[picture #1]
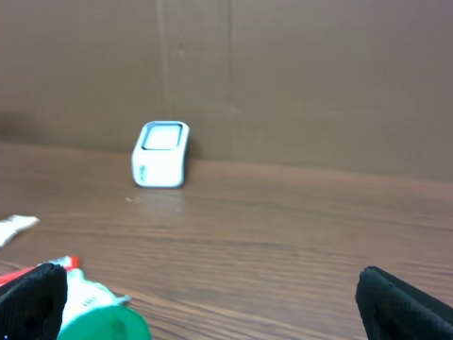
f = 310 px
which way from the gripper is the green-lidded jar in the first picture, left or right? left
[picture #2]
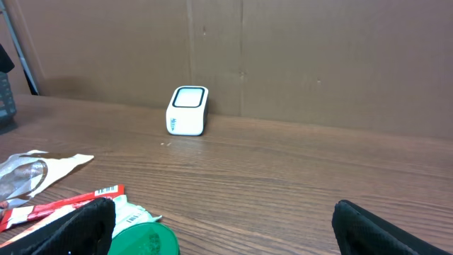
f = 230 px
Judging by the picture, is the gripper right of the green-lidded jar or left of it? right
